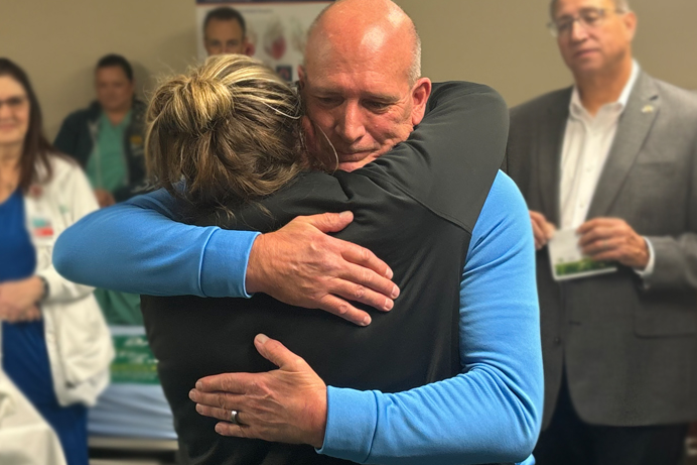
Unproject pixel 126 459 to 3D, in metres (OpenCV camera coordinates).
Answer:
(-0.67, 0.69, 2.18)

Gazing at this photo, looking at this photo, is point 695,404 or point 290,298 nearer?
point 290,298

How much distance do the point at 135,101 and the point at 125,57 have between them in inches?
5.0

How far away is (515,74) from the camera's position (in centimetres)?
193

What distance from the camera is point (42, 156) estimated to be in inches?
83.5

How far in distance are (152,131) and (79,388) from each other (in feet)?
4.30

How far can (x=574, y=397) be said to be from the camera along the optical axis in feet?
6.28

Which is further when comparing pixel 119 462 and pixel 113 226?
pixel 119 462

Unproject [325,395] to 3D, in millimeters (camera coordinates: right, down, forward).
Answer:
(-32, 233, 1031)

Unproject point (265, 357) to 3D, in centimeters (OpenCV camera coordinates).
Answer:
(-12, 19, 107)

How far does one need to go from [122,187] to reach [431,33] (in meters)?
1.01

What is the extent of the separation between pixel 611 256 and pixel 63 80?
1.64 meters

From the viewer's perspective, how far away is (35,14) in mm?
2119

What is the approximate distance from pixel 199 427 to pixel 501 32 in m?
1.31

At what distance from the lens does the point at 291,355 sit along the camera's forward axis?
1.05 meters

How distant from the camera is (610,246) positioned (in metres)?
1.90

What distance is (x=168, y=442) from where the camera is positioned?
2.18 metres

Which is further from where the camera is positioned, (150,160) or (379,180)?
(150,160)

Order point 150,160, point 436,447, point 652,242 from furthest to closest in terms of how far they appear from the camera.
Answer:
point 652,242 > point 150,160 > point 436,447

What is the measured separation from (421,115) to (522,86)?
2.33ft

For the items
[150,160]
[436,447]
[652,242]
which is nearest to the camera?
[436,447]

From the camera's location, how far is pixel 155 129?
1.14 m

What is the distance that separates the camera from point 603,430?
6.30 ft
